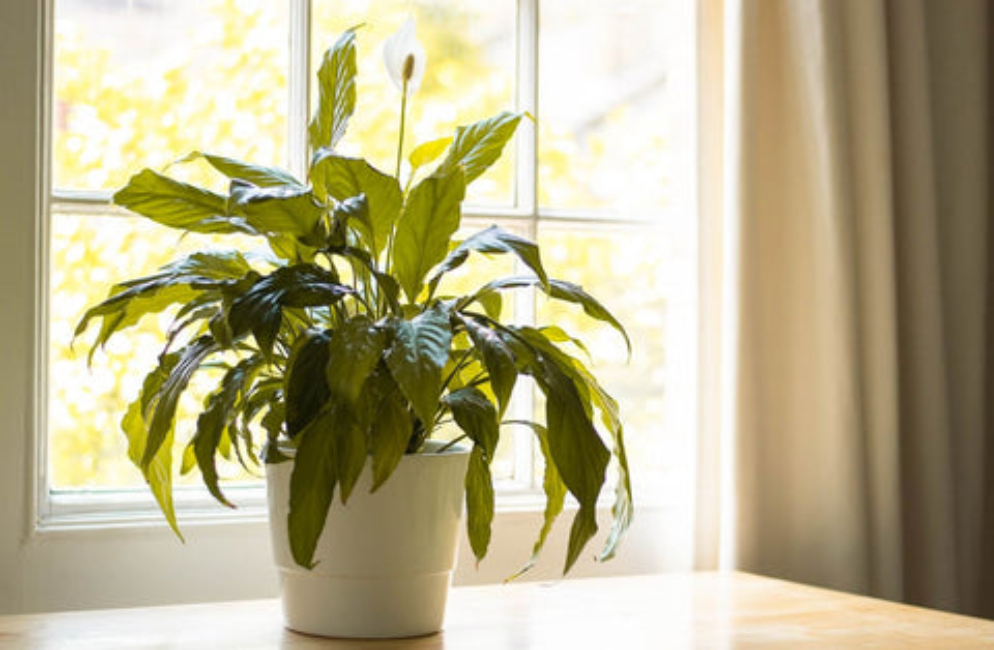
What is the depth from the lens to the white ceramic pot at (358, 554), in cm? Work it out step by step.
Edge pixels: (268, 523), (462, 523)
True size across the view ≈ 15.6 cm
Size in pixels = 462 − 268 = 194 px
Focal length ≈ 2290 px
Distance from the camera = focal length × true size / size in pixels = 2290 × 15.6 / 194 = 184.1 cm
